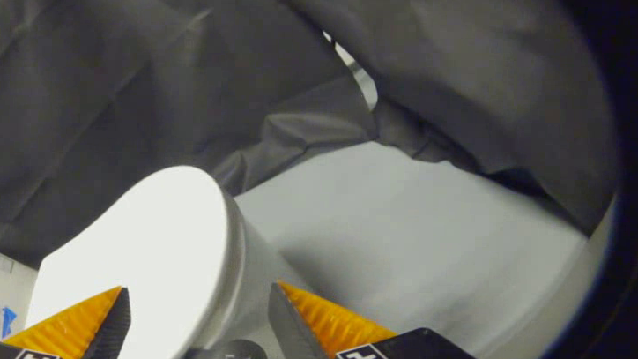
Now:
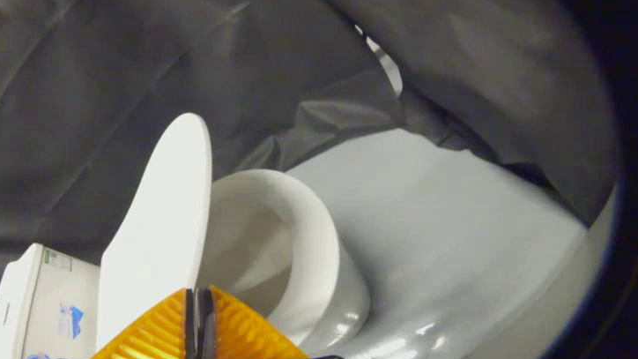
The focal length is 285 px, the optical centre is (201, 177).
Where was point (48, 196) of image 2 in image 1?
[12, 203]
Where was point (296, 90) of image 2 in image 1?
[262, 102]
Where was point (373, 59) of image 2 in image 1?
[344, 70]
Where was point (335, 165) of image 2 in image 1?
[303, 181]
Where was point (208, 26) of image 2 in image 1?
[170, 34]
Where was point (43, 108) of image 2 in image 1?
[8, 113]
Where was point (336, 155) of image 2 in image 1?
[305, 171]
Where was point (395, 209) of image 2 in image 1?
[364, 226]
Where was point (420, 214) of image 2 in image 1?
[393, 231]
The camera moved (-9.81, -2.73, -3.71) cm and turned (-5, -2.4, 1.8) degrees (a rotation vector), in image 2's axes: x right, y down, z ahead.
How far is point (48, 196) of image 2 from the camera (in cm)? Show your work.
Match in image 1: (12, 203)
Lens distortion: too large to triangulate
Depth by eye ≈ 99.9 cm
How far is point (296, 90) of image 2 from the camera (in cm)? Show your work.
Match in image 1: (262, 102)
Lens distortion: too large to triangulate
Depth by eye ≈ 89.4 cm
